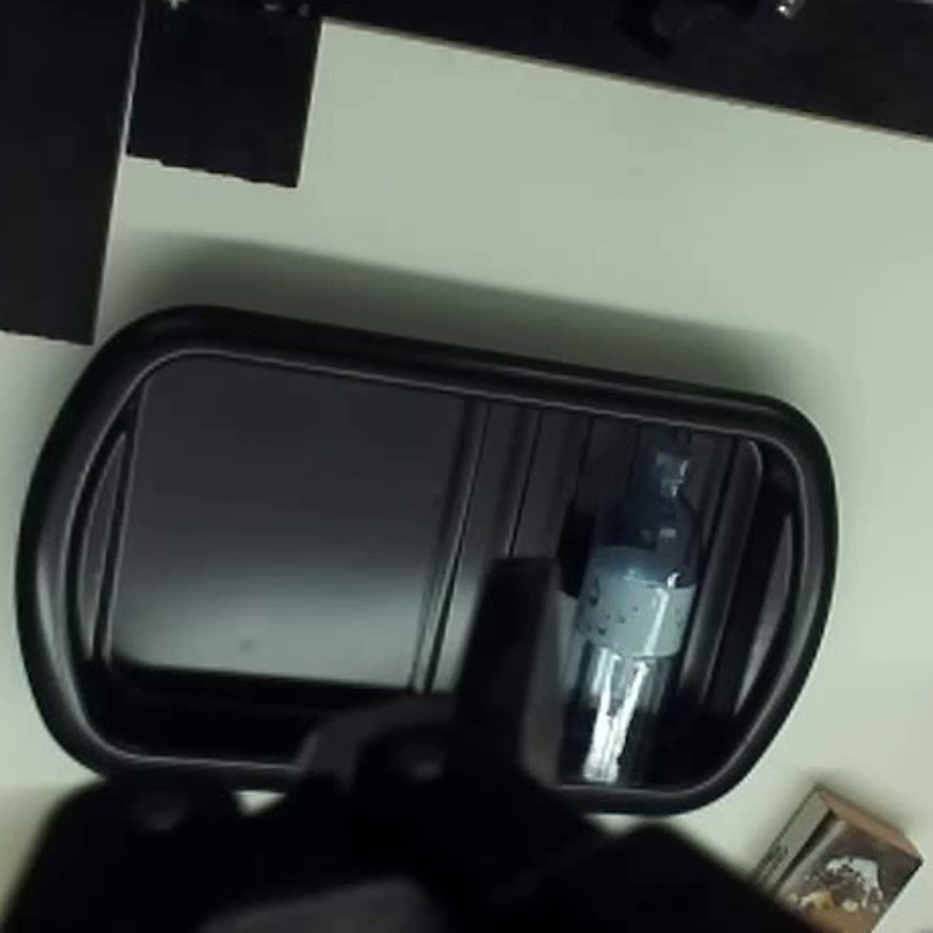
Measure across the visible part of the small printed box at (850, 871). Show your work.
Real span ≈ 4.8 cm
Endpoints: (784, 824), (894, 903)
Apparent span = √((894 − 784)² + (903 − 824)²) = 135 px
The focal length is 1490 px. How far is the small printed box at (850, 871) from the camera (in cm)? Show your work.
Distance = focal length × real span / apparent span = 1490 × 4.8 / 135 = 53.0 cm
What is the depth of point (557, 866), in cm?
9.5
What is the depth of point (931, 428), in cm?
53.2
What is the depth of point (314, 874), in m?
0.112
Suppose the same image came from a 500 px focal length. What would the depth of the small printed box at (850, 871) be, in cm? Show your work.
Distance = focal length × real span / apparent span = 500 × 4.8 / 135 = 17.8 cm
